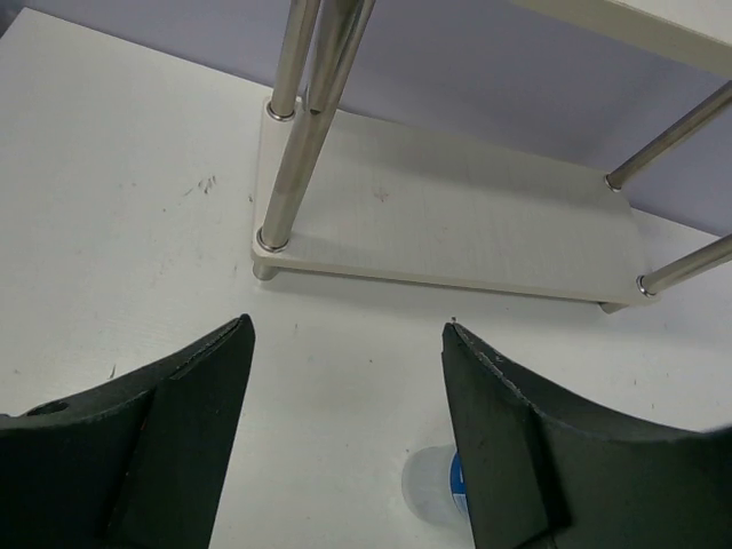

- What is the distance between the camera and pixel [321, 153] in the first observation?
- approximately 47.5 cm
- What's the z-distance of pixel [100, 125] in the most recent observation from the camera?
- approximately 47.6 cm
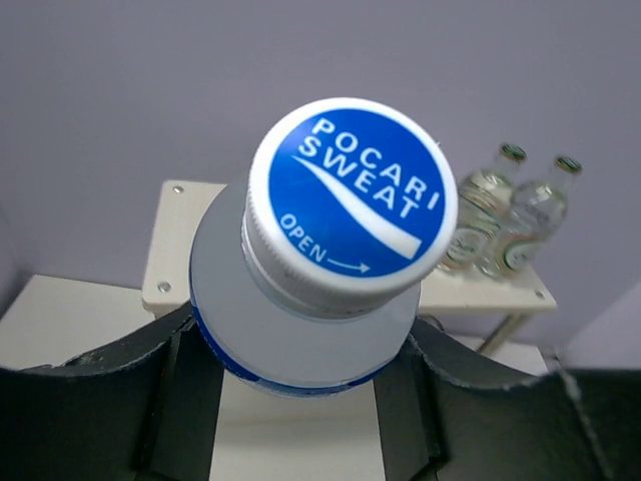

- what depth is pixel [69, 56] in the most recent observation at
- approximately 48.7 cm
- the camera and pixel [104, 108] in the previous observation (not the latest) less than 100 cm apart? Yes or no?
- yes
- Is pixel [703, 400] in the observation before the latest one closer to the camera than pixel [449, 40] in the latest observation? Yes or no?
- no
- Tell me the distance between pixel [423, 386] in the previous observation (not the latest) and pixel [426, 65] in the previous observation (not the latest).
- approximately 37.3 cm
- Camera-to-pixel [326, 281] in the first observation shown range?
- approximately 48.6 cm
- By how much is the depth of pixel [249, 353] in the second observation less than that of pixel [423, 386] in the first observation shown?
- 38.4 cm
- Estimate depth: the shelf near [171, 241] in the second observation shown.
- approximately 43.3 cm
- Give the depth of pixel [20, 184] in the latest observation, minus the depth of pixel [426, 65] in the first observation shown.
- 8.4 cm
